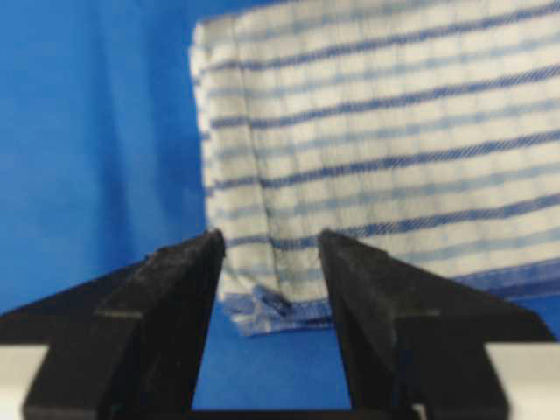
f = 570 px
**Any towel in view?**
Yes

**Compute the depth of pixel [458, 129] in camera coordinates. Reply in plain English.**
Relative to the camera, pixel [458, 129] sits at a depth of 0.227m.

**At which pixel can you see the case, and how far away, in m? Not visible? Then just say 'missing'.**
missing

